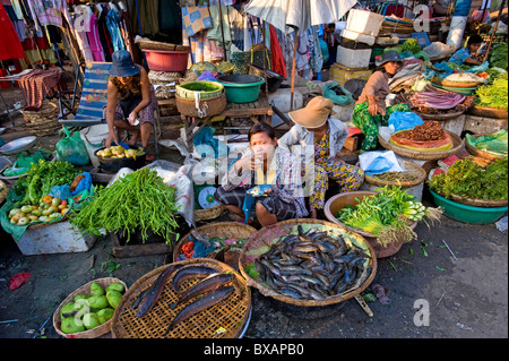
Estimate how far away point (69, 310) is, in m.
2.326
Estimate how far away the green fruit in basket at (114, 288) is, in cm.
253.1
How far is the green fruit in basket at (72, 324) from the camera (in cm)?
222.7
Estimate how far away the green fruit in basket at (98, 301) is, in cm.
239.8
